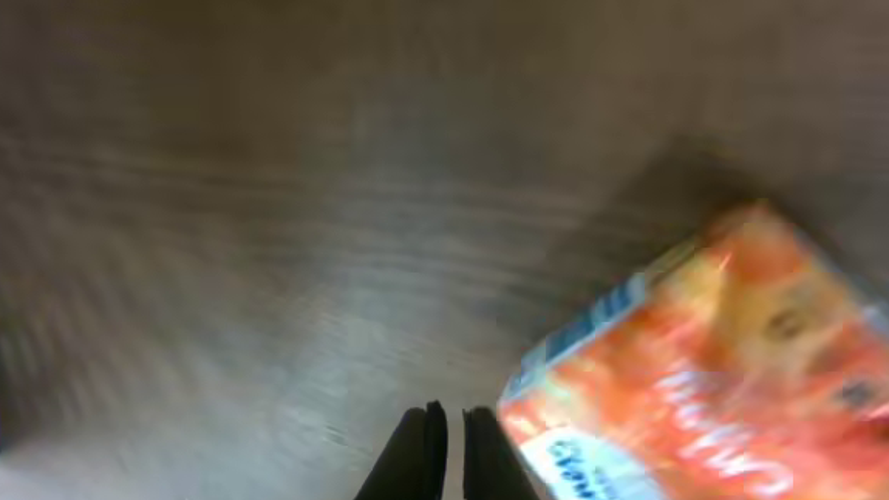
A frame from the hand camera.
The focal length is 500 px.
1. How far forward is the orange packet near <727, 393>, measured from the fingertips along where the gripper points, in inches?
0.3 inches
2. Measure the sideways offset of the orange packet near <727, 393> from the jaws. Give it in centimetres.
right: 5.7 centimetres
